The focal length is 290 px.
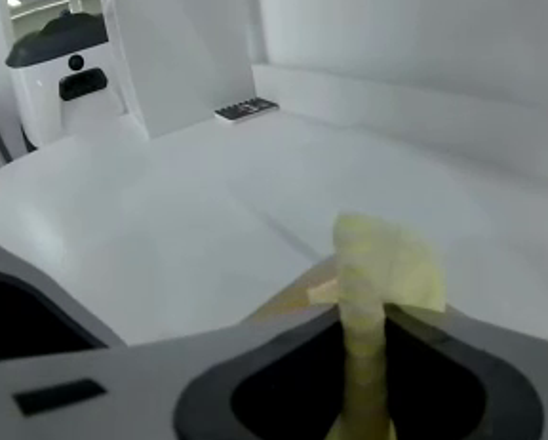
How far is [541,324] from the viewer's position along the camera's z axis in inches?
4.51

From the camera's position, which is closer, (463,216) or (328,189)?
(463,216)

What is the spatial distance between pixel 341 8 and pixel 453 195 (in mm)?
308

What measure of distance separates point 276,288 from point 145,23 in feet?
1.531

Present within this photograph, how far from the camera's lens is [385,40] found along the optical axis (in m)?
0.295

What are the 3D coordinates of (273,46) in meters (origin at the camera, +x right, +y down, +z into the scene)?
(-0.019, -0.331, 0.504)

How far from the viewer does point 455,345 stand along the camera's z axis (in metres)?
0.064

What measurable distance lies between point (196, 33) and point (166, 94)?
12.0 cm

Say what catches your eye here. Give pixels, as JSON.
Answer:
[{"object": "yellow cloth", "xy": [381, 260]}]

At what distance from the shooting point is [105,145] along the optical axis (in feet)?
1.817

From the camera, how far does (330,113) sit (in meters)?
0.411

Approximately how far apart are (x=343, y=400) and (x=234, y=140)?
1.287 ft

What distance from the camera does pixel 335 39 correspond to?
363 millimetres

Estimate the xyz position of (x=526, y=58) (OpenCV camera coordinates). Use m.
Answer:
(0.225, -0.147, 0.167)

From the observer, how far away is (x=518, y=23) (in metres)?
0.157

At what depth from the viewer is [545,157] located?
0.180m

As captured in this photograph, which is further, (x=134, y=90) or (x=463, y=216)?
(x=134, y=90)

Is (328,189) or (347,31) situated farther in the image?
(347,31)
